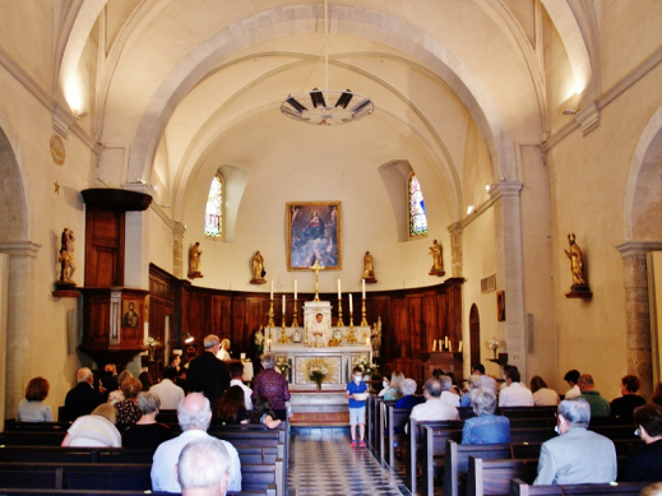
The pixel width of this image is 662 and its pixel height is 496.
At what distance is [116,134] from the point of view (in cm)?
1276

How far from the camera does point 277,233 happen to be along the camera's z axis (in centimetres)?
2241

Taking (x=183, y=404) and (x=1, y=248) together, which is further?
(x=1, y=248)

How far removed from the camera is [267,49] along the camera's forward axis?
16286mm

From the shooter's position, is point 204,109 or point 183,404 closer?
point 183,404

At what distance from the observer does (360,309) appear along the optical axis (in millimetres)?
22094

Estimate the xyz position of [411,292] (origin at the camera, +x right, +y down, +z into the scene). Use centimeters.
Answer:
(233, 130, 2099)

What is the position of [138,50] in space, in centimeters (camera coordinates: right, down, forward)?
(-351, -360, 1297)

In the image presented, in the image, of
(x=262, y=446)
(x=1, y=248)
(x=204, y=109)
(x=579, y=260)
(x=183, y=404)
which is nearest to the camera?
(x=183, y=404)

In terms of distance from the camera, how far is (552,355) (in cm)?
1278

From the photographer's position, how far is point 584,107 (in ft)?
36.0

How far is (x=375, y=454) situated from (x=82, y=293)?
17.0 feet

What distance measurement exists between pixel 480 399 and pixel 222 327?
15288 millimetres

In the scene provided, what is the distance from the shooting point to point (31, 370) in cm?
927

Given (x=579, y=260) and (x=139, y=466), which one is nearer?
(x=139, y=466)

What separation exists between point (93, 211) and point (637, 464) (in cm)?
976

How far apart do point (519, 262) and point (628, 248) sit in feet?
10.7

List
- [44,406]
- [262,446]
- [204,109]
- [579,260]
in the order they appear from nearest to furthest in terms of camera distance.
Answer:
[262,446] → [44,406] → [579,260] → [204,109]

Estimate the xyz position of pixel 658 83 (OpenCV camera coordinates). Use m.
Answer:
(4.08, -2.05, 9.11)

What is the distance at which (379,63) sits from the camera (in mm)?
17085

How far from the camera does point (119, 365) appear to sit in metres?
11.7

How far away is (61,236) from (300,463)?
482cm

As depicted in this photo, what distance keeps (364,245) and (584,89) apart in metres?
12.0
